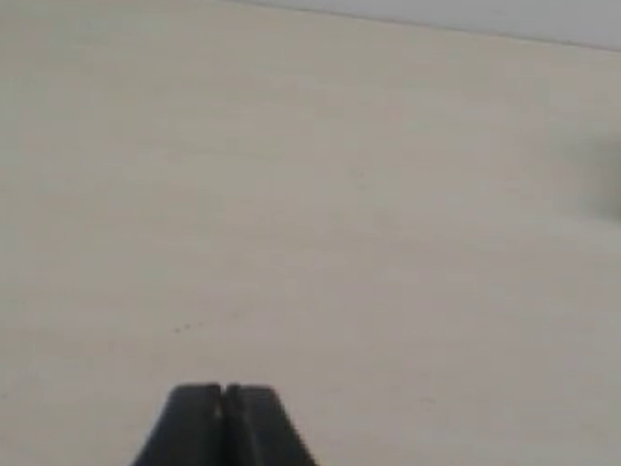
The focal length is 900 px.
Identify whichever of point 335,26 and point 203,375 lies farther from the camera.
A: point 335,26
B: point 203,375

A

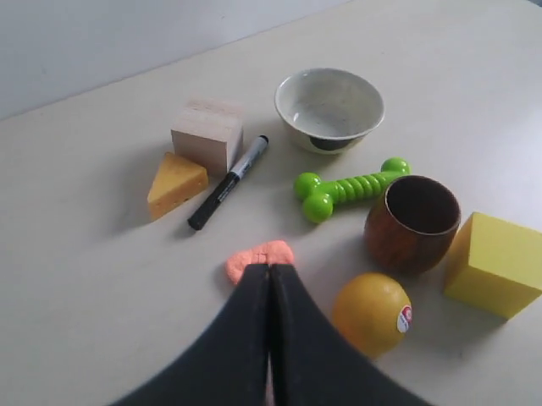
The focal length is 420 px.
Identify whichever of point 61,351 and point 181,75 lies farther from the camera.
A: point 181,75
B: point 61,351

A

